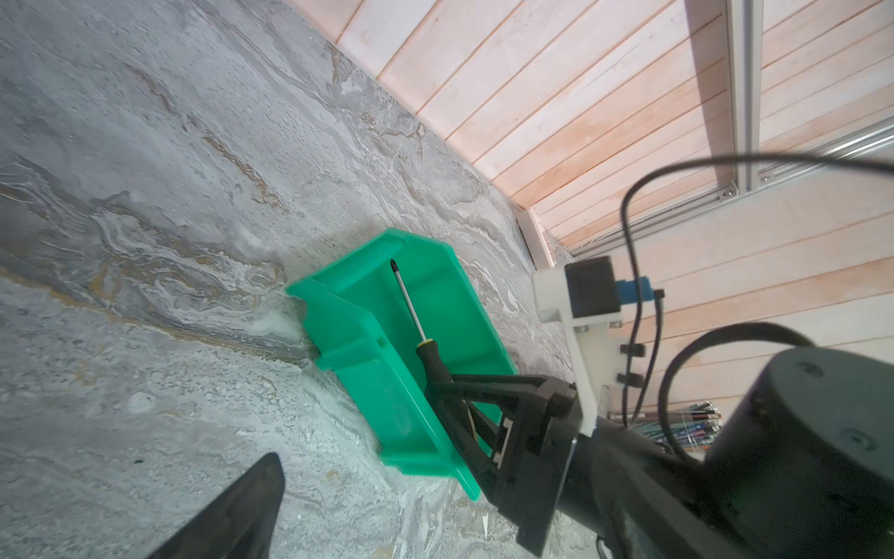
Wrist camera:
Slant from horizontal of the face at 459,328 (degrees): 79 deg
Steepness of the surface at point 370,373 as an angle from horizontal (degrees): 86 deg
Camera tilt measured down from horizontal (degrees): 37 deg
